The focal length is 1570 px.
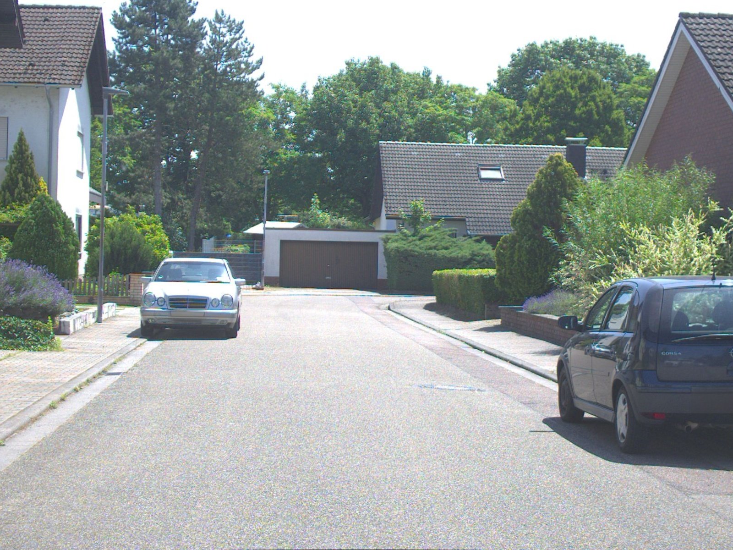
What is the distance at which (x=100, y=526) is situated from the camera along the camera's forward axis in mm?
8511

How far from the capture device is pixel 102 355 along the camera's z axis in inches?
859

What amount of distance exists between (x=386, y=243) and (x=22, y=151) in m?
26.6

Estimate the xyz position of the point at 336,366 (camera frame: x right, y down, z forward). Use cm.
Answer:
(-40, 120, 2061)

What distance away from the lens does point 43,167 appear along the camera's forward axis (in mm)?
46291

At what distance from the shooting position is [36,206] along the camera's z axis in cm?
4422

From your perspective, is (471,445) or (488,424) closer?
(471,445)

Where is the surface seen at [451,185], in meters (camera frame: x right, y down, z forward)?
(3.87, -4.07, 72.06)

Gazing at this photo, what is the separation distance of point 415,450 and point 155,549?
442cm

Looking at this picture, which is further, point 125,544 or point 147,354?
point 147,354

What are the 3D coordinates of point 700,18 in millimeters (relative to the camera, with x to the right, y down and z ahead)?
(6636, -5071, 31280)

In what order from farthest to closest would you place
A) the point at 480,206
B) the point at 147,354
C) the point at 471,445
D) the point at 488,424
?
the point at 480,206
the point at 147,354
the point at 488,424
the point at 471,445

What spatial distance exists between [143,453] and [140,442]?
0.59m

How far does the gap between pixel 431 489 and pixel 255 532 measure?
1.82 meters

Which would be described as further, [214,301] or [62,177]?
[62,177]

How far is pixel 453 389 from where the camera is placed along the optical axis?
17802 mm

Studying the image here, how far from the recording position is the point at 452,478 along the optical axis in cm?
1055

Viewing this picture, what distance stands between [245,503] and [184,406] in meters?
5.98

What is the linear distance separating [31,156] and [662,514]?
39004 millimetres

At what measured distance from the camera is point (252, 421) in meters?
13.8

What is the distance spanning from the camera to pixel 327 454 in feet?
38.2

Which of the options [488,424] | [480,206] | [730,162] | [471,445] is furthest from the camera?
[480,206]

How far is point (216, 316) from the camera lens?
1105 inches
